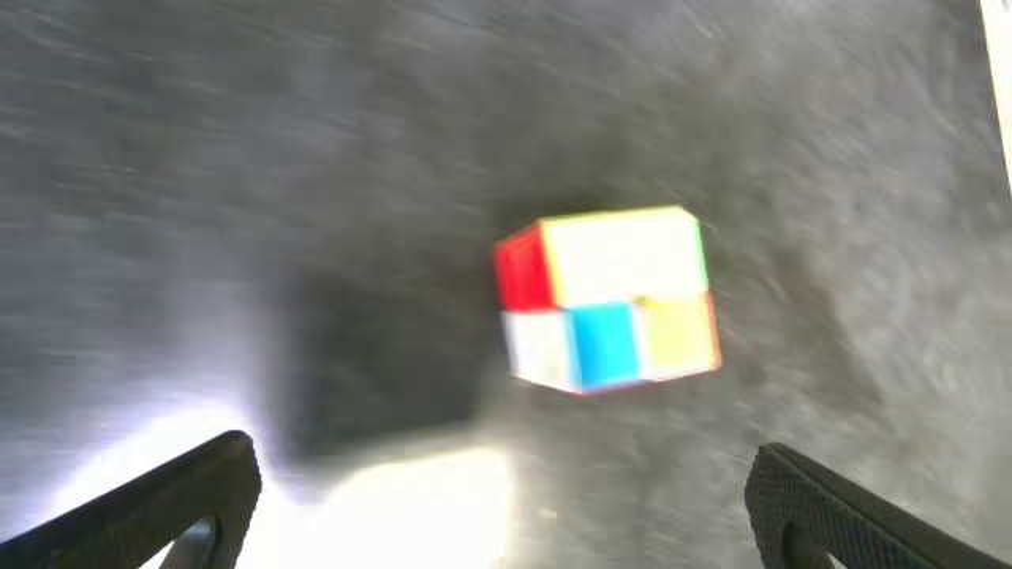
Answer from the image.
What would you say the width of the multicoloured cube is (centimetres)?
Approximately 7 cm.
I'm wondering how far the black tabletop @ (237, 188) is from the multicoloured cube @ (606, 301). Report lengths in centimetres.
Approximately 13 cm.
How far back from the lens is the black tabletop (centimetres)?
Approximately 18 cm.
